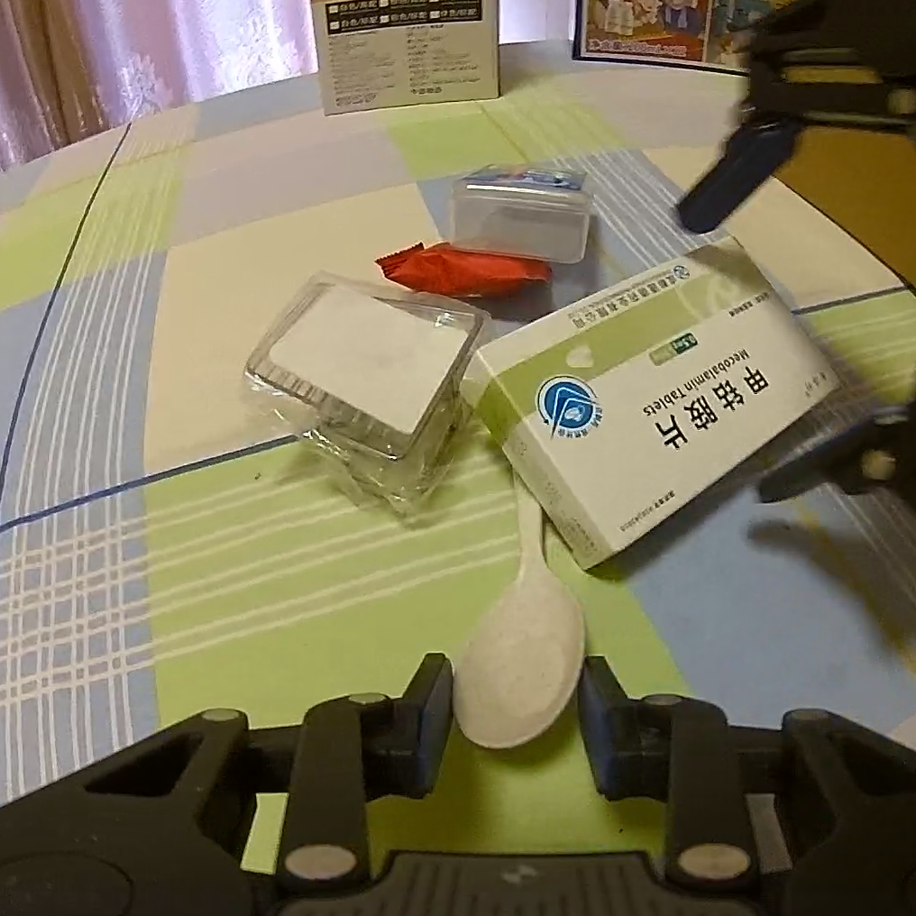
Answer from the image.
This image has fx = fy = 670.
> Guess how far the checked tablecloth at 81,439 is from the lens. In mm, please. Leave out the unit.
230
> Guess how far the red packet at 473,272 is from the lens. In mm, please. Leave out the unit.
251
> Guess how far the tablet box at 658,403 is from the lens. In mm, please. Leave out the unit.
196
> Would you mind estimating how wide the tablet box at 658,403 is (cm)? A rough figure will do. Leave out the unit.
7
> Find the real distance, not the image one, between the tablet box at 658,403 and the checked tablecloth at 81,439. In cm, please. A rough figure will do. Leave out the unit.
22
